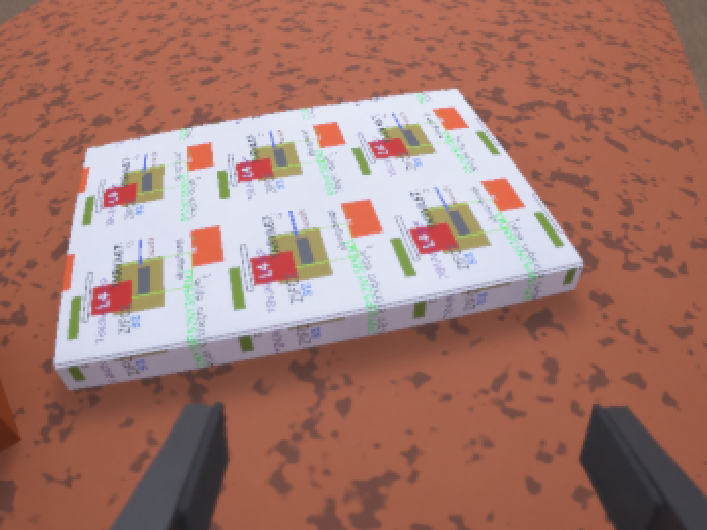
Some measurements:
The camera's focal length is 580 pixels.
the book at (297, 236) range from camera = 22 cm
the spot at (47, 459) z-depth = 17 cm
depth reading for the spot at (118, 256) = 21 cm
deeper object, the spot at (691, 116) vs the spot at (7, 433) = the spot at (691, 116)
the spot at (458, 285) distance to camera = 20 cm
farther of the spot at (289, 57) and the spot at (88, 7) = the spot at (88, 7)
